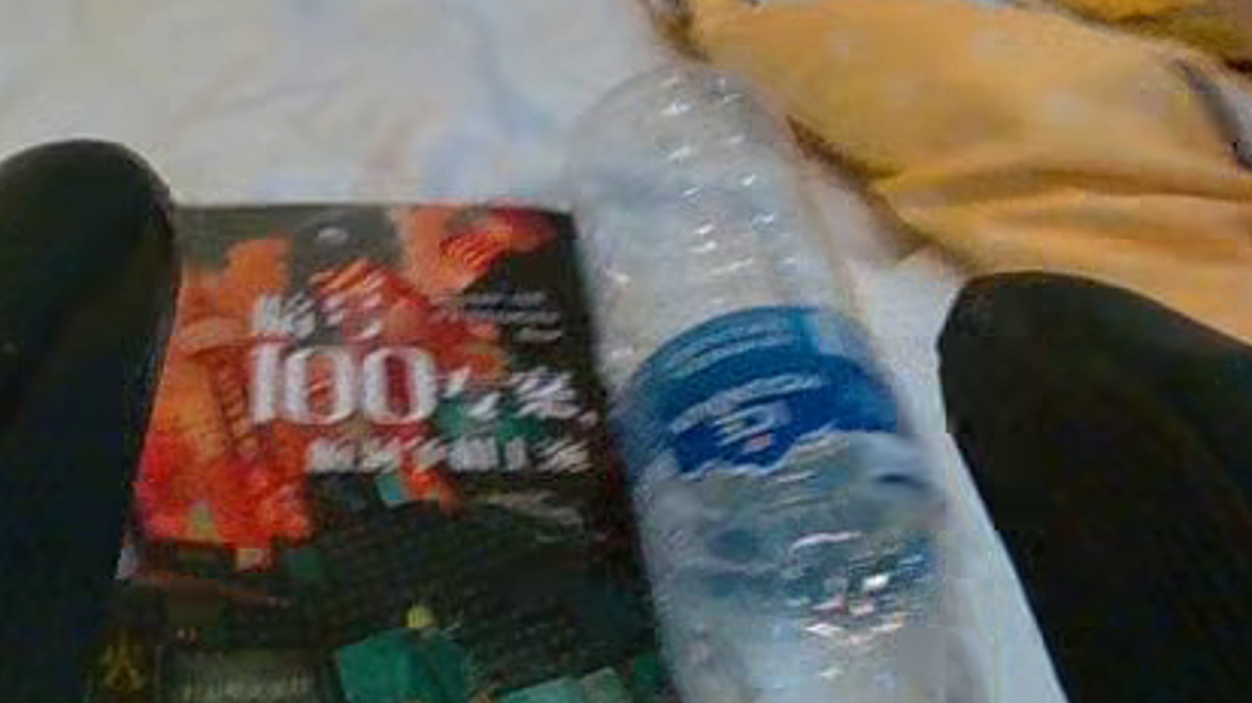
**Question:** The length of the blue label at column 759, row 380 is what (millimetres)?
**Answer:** I'd put the blue label at column 759, row 380 at 54 millimetres.

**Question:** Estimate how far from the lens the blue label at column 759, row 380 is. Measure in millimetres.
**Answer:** 254 millimetres or so.

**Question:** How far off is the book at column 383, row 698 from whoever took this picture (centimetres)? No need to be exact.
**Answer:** It's roughly 24 centimetres from the lens.

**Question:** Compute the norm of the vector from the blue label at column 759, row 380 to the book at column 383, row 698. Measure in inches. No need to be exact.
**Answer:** roughly 4 inches

